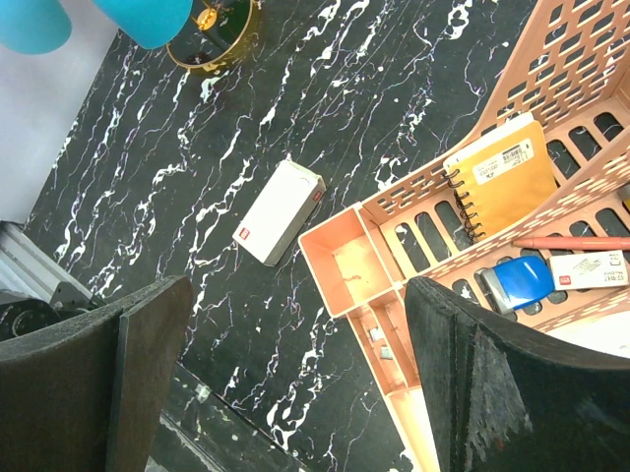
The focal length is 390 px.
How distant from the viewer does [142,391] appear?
0.11 meters

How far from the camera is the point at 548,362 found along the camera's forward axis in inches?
2.53

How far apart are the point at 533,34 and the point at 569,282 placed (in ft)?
0.70

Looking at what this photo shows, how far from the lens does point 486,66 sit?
41.6cm

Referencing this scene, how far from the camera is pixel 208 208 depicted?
0.53 metres

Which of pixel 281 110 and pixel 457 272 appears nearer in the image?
pixel 457 272

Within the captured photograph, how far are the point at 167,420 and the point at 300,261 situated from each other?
0.27m

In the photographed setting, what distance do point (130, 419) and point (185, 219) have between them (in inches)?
18.27

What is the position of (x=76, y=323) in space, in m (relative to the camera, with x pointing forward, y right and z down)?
(0.093, -0.058, 0.020)

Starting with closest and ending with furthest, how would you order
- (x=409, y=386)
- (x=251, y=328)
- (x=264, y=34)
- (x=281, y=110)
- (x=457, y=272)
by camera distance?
1. (x=409, y=386)
2. (x=457, y=272)
3. (x=251, y=328)
4. (x=281, y=110)
5. (x=264, y=34)

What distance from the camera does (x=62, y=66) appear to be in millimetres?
655

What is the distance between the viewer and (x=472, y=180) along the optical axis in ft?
1.08

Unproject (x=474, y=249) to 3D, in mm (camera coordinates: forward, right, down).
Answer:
(317, 131, 8)

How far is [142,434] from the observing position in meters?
0.11

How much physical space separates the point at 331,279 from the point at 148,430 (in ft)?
0.92

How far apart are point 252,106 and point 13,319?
1.282ft

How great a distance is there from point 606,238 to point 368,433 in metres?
0.29

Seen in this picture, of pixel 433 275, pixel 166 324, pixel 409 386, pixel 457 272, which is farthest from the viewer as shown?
pixel 457 272

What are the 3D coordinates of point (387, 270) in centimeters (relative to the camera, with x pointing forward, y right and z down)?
(32.8, 6.0, 2.6)

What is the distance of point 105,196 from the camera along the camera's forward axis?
61.2 centimetres

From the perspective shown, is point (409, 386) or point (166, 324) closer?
point (166, 324)

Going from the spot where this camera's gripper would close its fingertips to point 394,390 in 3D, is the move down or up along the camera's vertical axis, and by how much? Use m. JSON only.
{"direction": "down", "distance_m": 0.122}

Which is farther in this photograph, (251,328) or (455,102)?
(251,328)

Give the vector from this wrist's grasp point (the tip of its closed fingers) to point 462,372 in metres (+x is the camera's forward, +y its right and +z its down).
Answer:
(-0.052, 0.045, 0.017)

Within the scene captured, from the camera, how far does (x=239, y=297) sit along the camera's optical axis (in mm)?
484

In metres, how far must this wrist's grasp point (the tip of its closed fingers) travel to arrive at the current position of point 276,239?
0.29

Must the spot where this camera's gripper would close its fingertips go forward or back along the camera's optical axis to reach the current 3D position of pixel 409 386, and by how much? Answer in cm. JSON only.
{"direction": "forward", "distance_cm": 17.7}
